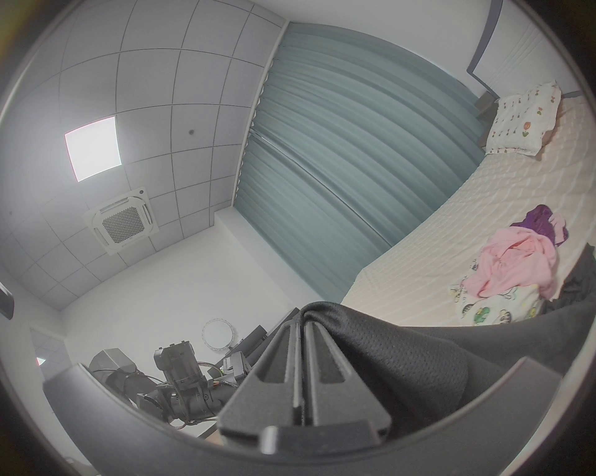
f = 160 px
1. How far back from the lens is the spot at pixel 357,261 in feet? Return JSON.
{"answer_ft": 6.6}
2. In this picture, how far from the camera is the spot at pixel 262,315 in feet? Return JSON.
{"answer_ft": 8.3}
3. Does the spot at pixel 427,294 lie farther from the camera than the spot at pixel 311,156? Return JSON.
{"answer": false}
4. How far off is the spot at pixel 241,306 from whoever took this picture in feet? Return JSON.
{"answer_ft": 8.2}
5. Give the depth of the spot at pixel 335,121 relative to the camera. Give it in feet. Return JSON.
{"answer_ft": 4.7}
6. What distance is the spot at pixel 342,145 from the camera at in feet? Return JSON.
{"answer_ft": 5.0}
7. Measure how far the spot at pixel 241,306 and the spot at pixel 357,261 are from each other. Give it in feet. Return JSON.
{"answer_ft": 6.5}
